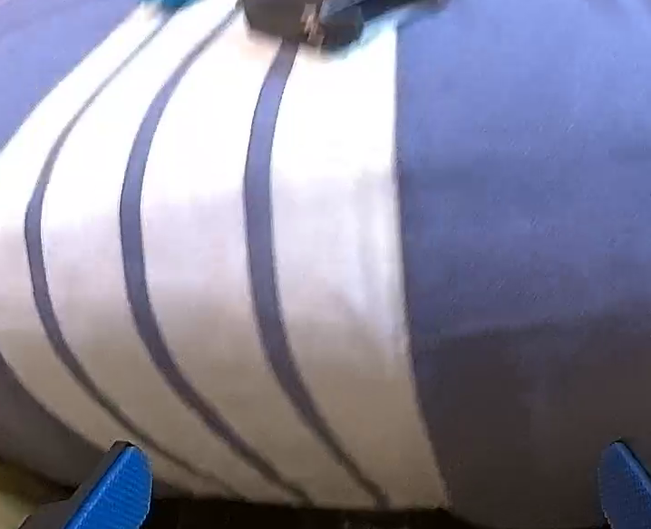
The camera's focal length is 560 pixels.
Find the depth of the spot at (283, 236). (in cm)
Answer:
18.8 centimeters.
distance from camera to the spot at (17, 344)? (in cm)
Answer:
23.7 centimeters.
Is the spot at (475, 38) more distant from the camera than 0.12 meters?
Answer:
Yes.
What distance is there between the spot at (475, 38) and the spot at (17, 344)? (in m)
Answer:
0.246 meters.
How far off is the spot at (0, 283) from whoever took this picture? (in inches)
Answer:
8.9 inches.
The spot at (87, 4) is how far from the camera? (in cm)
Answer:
44.2 centimeters.
